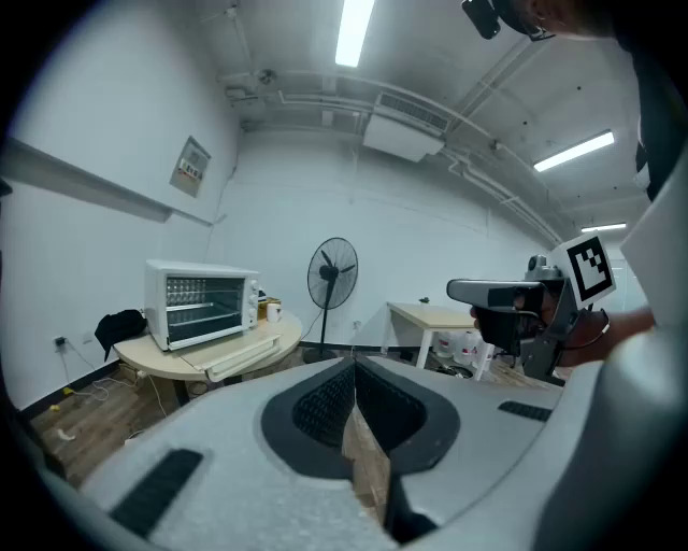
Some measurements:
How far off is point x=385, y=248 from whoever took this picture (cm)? That's 215.1 cm.
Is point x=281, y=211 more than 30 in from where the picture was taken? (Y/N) Y
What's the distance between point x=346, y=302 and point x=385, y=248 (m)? Close to 0.900 m.
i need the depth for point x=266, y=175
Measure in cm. Somewhere near 190.8 cm.
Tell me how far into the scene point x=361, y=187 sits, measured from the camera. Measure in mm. 2084 mm, roughly.
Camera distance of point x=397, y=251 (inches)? Its depth is about 85.6 in.
